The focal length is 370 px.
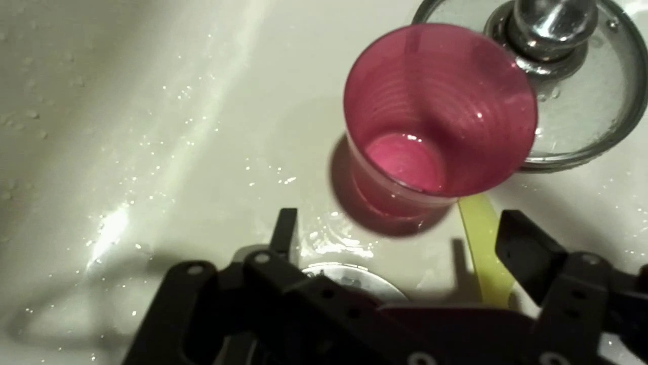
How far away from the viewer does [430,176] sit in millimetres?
221

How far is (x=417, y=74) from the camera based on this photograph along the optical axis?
18.0 cm

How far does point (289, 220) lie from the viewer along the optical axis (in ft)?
0.47

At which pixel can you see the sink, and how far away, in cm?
(263, 132), 23.1 cm

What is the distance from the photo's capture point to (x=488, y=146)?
0.17 meters

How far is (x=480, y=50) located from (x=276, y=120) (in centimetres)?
12.5

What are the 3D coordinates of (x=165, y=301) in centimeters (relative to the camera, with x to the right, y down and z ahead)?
(-4.1, 3.0, 9.5)

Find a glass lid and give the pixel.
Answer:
(582,111)

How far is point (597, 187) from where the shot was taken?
0.729ft

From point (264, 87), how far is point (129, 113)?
0.08 meters

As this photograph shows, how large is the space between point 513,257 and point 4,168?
267mm

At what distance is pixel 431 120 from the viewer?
210mm

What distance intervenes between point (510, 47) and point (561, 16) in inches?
1.10

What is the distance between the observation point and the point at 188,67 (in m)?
0.24

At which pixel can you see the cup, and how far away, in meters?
(430, 121), 0.212 meters

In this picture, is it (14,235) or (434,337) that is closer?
(434,337)

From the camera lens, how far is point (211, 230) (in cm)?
20.9

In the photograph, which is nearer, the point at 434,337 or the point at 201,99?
the point at 434,337

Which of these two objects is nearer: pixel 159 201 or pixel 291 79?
pixel 159 201

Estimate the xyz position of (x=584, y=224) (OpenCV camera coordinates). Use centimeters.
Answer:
(14.9, 2.3, 21.5)
